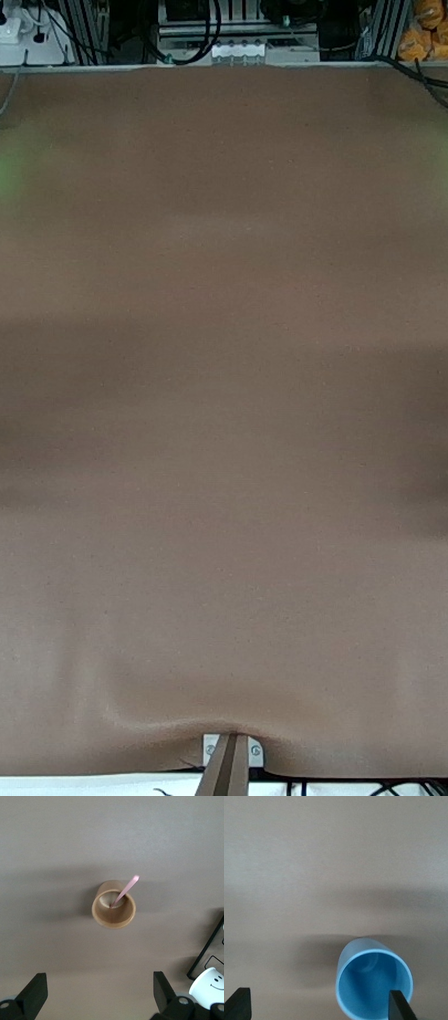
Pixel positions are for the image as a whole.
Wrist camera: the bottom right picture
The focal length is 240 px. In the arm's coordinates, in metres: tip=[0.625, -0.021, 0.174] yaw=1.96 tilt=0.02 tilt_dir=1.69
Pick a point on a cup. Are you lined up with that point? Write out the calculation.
Cup: at (373, 987)
Where the gripper would land: (325, 947)
Gap right in the picture ≈ 0.062 m
Gap up in the picture ≈ -0.045 m
Picture right, in the arm's axes = (cos(yaw), sin(yaw)) = (cos(1.96), sin(1.96)) = (-0.379, 0.925)
Picture up, in the arm's axes = (-sin(yaw), cos(yaw)) = (-0.925, -0.379)
Move = gap right × picture right + gap up × picture up = 0.062 × (-0.379, 0.925) + (-0.045) × (-0.925, -0.379) = (0.018, 0.074) m
New position = tip + move = (0.625, -0.021) + (0.018, 0.074) = (0.643, 0.053) m
Distance to move = √(0.018² + 0.074²) = 0.076 m
Lined up (within 0.02 m)? 0.076 ≥ 0.02, so no
